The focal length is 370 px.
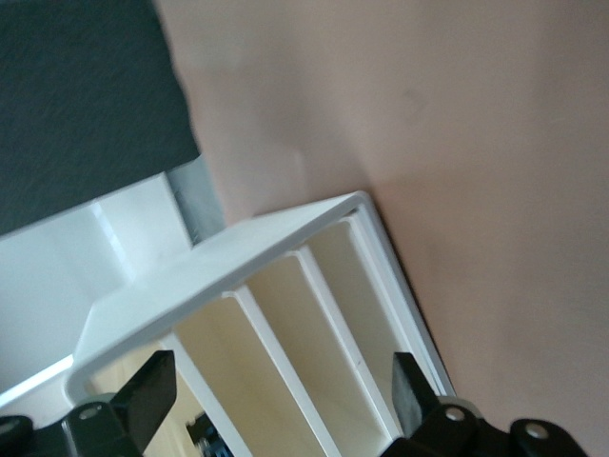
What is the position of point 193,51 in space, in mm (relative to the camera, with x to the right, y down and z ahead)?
(-169, -267, 542)

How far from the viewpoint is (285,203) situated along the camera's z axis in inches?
21.01

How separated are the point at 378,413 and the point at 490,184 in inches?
10.01

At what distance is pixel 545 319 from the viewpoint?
278mm

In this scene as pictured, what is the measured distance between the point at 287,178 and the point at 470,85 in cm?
28.8

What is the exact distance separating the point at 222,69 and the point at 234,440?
17.44 inches

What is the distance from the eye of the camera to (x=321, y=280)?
346 mm

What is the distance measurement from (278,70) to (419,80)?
0.608ft

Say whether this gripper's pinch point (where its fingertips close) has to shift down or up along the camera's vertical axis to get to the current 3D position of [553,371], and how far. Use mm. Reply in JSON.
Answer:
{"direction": "down", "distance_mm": 50}

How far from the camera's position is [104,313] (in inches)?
15.93

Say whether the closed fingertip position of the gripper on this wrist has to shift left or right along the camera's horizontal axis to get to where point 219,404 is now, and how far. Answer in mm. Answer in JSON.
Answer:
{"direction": "left", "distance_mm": 60}

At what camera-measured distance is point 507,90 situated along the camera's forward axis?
0.737ft

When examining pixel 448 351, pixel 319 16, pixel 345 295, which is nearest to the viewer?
pixel 319 16

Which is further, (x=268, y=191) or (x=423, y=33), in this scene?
(x=268, y=191)

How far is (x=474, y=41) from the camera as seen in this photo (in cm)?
22.7

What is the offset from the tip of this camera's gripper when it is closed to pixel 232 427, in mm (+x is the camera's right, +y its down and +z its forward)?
(-50, 95, 131)

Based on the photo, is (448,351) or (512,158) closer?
(512,158)

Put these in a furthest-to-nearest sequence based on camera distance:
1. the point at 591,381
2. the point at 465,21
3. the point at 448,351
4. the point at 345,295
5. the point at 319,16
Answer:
the point at 345,295 → the point at 448,351 → the point at 319,16 → the point at 591,381 → the point at 465,21

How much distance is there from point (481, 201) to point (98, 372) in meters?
0.302

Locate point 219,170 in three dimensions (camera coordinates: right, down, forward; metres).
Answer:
(-0.164, -0.115, 0.686)

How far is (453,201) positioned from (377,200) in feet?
0.290

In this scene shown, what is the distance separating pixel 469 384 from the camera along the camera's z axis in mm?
390

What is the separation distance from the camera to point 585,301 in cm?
24.7

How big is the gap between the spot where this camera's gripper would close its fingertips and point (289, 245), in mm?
166

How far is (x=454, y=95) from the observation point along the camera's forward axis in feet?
0.833

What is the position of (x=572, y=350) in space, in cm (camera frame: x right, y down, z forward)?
(19.7, 8.8, 27.2)

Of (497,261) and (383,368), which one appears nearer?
(497,261)
